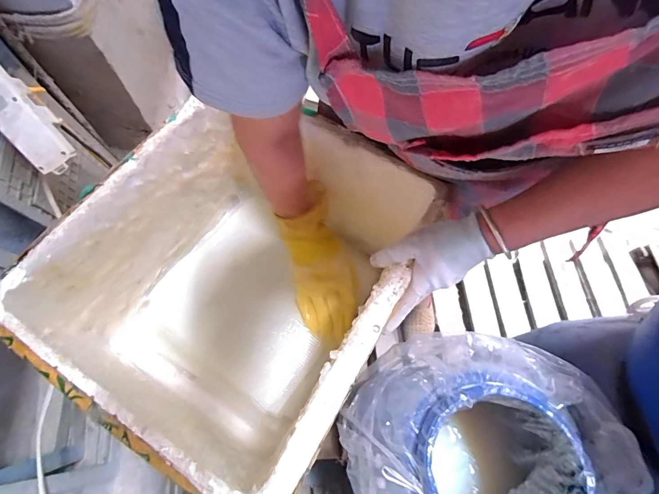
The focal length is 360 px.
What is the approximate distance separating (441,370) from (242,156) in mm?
525

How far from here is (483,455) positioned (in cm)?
94.9

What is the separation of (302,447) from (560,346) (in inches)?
25.19

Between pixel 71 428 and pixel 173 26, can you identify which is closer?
pixel 173 26

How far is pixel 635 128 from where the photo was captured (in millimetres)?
227

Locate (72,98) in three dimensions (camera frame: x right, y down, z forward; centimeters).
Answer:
(-54.0, -31.1, 71.2)

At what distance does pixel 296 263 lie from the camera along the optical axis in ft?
1.991

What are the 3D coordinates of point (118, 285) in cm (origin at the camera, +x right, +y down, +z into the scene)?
(-33.2, 6.0, 52.9)

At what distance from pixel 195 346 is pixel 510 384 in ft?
1.728

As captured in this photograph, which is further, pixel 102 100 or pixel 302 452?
pixel 102 100

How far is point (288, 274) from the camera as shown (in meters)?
0.670

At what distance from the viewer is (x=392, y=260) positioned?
433 mm

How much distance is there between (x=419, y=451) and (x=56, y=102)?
899mm

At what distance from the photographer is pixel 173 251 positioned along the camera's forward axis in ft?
2.065

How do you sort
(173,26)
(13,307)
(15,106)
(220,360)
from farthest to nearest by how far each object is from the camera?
(220,360), (15,106), (13,307), (173,26)

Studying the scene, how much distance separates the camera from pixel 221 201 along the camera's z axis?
696mm

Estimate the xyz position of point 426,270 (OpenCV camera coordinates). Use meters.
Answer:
(0.110, 0.028, 0.417)

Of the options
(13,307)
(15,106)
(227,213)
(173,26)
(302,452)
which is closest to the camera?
(173,26)

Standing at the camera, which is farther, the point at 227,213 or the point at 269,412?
the point at 227,213

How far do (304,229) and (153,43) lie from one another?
70.1 centimetres

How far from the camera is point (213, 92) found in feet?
0.921

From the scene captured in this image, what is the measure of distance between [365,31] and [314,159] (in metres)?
0.331

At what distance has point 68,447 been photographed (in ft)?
1.943
